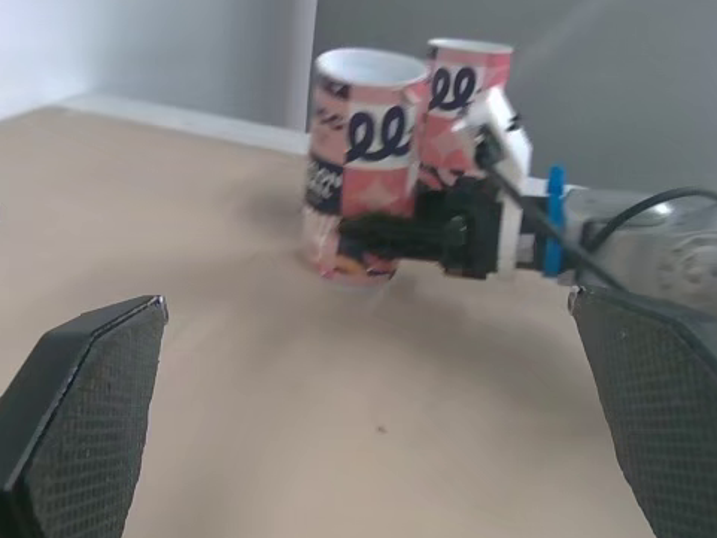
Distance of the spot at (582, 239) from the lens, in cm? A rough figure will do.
Around 35 cm.
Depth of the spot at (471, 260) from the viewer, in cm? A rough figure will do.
It's 36 cm away.
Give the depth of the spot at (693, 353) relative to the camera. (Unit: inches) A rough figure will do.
Approximately 3 in.
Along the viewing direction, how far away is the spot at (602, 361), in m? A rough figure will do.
The camera is 0.09 m from the spot at (602, 361).
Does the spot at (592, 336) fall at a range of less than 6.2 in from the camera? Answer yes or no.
yes
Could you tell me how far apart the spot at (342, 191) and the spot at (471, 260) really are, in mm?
It's about 94 mm.
